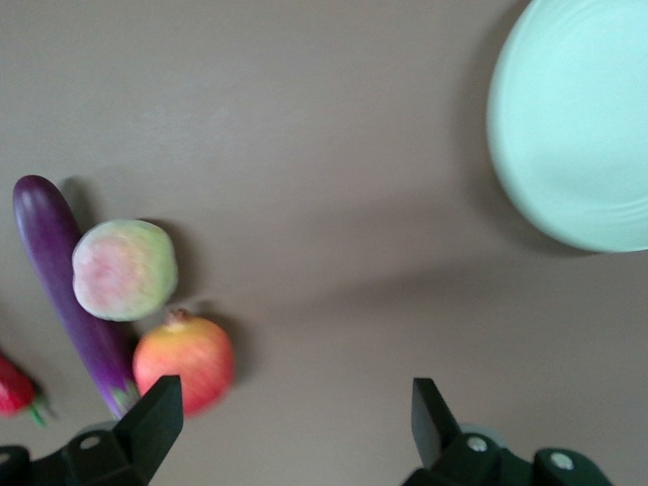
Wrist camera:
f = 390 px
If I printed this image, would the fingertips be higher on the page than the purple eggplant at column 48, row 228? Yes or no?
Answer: no
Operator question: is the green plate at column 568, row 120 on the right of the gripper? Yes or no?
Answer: yes
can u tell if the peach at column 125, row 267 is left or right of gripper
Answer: left
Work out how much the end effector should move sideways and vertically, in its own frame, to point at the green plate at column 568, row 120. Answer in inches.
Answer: right: 7.9 / up: 5.5
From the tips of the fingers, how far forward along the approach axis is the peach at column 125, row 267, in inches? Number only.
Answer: 4.9
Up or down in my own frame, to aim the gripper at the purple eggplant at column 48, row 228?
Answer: up
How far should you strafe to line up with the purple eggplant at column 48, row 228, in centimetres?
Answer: left: 20.0
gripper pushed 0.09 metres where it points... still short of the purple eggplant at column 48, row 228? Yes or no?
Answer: yes
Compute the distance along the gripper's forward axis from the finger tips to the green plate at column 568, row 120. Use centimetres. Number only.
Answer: 15.5
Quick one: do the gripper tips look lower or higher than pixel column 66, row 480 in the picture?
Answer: higher
